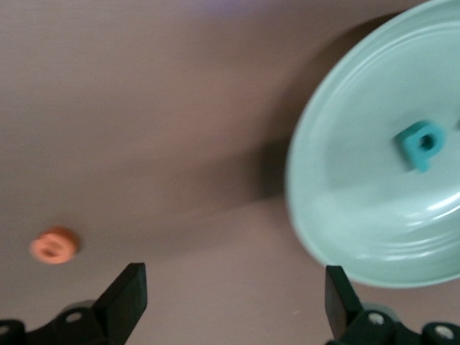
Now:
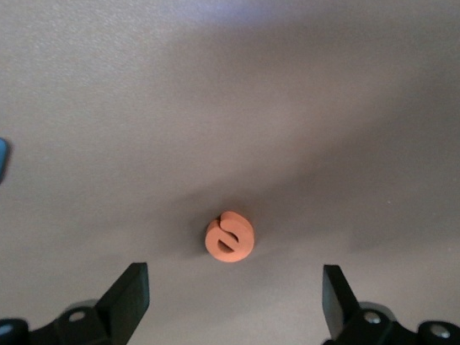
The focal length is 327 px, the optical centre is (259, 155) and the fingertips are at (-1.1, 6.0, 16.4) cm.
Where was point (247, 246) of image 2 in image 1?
[67, 253]
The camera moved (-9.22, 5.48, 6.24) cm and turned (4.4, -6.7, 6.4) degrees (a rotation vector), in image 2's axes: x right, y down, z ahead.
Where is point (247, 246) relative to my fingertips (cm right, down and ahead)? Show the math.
In image 1: (67, 253)
Lens distortion: small
With the camera's turn undone = (67, 253) rotated by (-4.4, 6.7, -6.4) degrees = (124, 293)
Disparity in x = 124 − 247 = -123 px
Pixels from centre = 124 − 259 = -135 px
Depth = (focal length × move right − pixels from centre × move ahead) ÷ disparity = (327 × (-9.22) − (-135) × 6.24) ÷ (-123) = (-3014.94 − (-842.4)) ÷ (-123) = -2172.54 ÷ (-123) = 17.7 cm
Right of the camera = (x − centre x) × depth ÷ focal length = (247 − 259) × 17.7 ÷ 327 = -0.6 cm
Down from the camera = (y − centre y) × depth ÷ focal length = (246 − 155) × 17.7 ÷ 327 = 4.9 cm
Offset = (right, down, depth) − fingertips = (-0.6, 4.9, 17.7) − (-1.1, 6.0, 16.4) = (0.5, -1.1, 1.3) cm
Between the fingers? maybe
